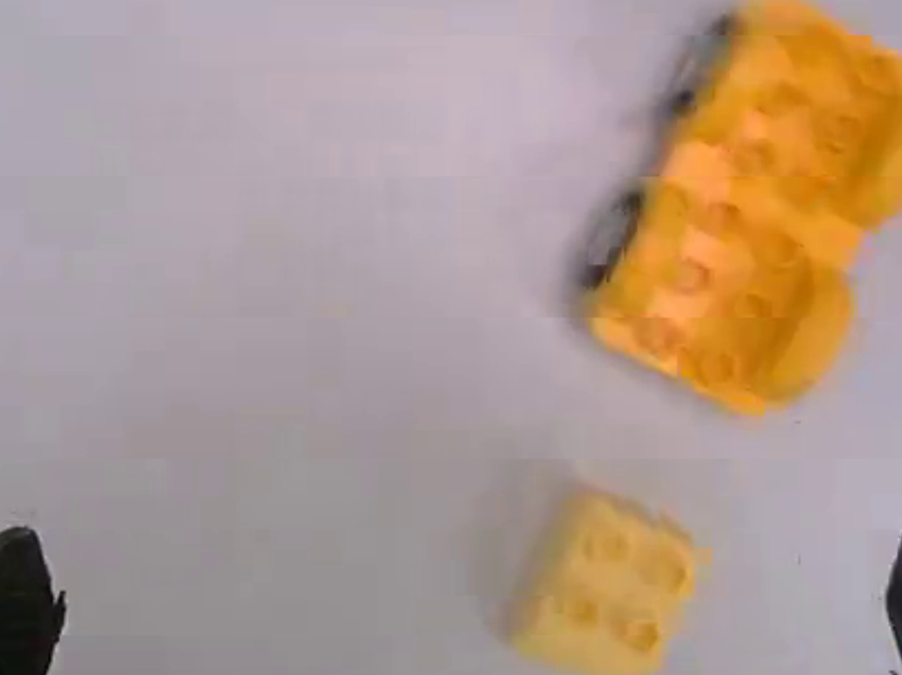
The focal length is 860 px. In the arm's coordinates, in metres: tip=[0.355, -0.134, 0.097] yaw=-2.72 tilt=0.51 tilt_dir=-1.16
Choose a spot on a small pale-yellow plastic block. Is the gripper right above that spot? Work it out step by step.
Small pale-yellow plastic block: pixel (603, 605)
Spot straight below the gripper: (468, 414)
Gap right in the picture ≈ 0.033 m
Gap up in the picture ≈ -0.044 m
Picture right, in the arm's axes = (cos(yaw), sin(yaw)) = (cos(-2.72), sin(-2.72)) = (-0.912, -0.409)
Picture up, in the arm's axes = (-sin(yaw), cos(yaw)) = (0.409, -0.912)
Move = gap right * picture right + gap up * picture up = 0.033 * (-0.912, -0.409) + (-0.044) * (0.409, -0.912) = (-0.048, 0.027) m
Target = tip + move = (0.355, -0.134) + (-0.048, 0.027) = (0.307, -0.107) m
Length of the move = sqrt((-0.048)^2 + 0.027^2) = 0.055 m
Lined up (within 0.02 m)? 0.055 >= 0.02, so no
